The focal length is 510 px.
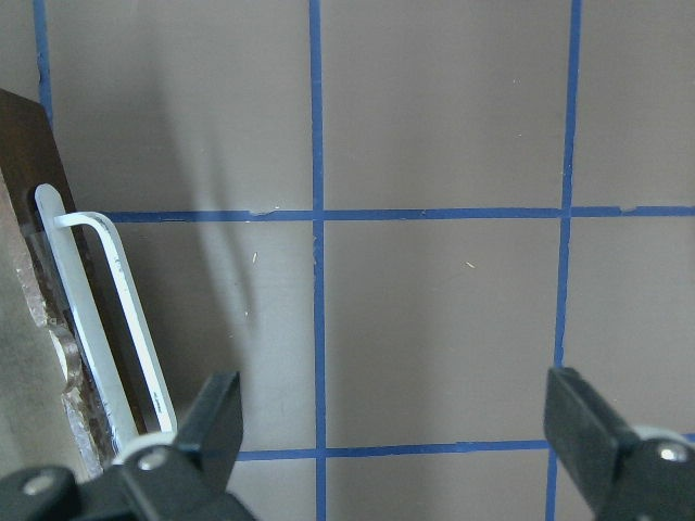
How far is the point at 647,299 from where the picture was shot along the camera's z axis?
1.644 ft

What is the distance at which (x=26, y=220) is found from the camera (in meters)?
0.334

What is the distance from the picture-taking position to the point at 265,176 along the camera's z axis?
46.2 centimetres

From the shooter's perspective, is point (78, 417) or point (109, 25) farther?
point (109, 25)

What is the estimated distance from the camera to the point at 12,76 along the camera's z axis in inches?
17.22

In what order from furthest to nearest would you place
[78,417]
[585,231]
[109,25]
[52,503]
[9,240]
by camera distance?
1. [585,231]
2. [109,25]
3. [78,417]
4. [9,240]
5. [52,503]

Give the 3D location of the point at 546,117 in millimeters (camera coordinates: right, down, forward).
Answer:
(176, -131, 471)

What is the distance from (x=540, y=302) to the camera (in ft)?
1.623

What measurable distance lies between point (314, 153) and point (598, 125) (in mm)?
267

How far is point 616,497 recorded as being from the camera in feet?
0.271

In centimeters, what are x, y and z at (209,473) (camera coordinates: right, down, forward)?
(-3.3, 4.8, 11.2)

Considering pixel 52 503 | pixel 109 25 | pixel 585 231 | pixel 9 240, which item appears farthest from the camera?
pixel 585 231

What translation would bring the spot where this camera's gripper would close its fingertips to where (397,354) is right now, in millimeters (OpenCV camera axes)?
(29, 54, 334)

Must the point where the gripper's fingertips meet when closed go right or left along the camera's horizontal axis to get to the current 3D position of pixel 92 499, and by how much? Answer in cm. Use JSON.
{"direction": "left", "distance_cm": 6.2}

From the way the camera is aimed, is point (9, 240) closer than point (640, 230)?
Yes

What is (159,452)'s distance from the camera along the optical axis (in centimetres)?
10.4

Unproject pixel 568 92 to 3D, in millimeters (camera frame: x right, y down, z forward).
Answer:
(196, -153, 468)

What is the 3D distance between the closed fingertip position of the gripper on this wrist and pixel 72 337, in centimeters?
28.4

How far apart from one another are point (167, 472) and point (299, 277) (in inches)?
15.03

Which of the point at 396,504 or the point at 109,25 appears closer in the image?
the point at 109,25

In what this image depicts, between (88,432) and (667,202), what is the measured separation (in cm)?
53.5

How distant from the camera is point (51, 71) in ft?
1.440

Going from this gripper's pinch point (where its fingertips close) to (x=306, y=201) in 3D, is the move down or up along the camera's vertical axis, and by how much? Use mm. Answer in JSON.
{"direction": "up", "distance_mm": 91}

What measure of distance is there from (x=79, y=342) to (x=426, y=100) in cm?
34.4

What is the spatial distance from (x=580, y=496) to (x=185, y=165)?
0.514m

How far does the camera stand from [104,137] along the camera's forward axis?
1.474ft

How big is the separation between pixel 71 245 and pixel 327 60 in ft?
0.853
